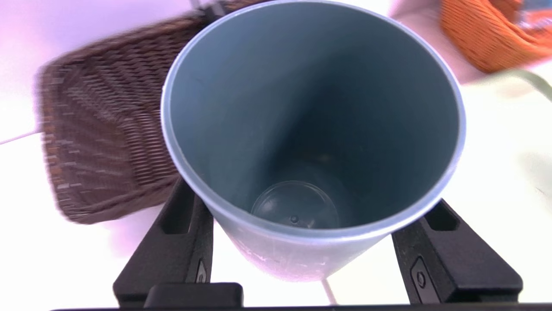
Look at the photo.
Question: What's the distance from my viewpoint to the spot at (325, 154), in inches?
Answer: 5.7 inches

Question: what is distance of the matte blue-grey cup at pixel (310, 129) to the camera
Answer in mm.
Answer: 137 millimetres

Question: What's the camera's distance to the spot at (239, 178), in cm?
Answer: 13.8 centimetres

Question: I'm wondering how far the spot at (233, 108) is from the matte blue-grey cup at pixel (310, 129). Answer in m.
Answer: 0.044 metres

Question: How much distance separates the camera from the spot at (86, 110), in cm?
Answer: 31.3 centimetres

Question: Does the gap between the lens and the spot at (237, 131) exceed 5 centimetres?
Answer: Yes

